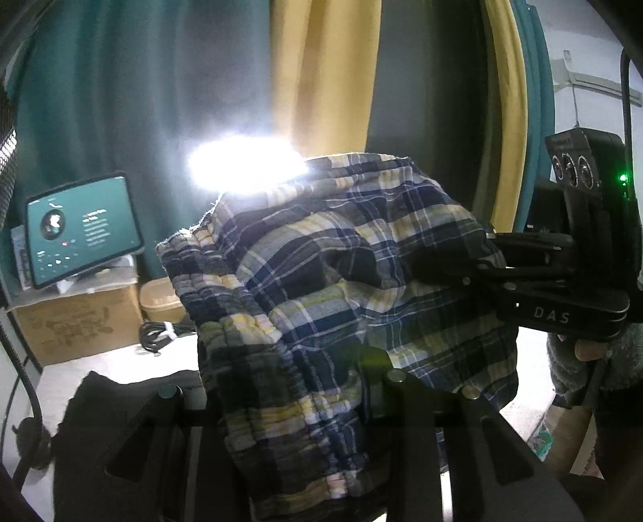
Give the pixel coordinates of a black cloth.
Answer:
[113, 401]

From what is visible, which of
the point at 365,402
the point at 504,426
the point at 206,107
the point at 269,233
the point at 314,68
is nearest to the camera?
the point at 504,426

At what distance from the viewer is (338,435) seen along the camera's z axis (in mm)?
68

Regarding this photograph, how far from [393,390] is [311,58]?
573 millimetres

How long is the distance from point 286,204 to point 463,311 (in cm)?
13.1

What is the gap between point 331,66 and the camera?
40.0 cm

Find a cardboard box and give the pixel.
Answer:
[76,317]

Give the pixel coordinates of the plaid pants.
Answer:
(342, 289)

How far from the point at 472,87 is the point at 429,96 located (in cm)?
29.5

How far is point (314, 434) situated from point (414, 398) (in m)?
0.034

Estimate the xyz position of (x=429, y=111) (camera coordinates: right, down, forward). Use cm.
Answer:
(36.8, -52.9, 66.2)

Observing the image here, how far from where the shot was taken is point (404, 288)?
5.64 inches

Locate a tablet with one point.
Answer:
(80,237)

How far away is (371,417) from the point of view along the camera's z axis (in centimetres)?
6.9

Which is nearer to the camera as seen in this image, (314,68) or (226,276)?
(226,276)

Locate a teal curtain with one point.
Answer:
[121, 100]

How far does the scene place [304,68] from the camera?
386mm

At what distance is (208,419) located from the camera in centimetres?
6.1

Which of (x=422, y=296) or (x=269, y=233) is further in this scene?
(x=422, y=296)

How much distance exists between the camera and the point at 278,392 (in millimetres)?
67

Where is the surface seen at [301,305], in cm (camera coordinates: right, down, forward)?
(-0.7, 1.4, 8.7)

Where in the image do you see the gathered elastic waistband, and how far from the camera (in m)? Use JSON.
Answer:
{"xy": [209, 289], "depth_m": 0.078}

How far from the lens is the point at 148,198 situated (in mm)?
375
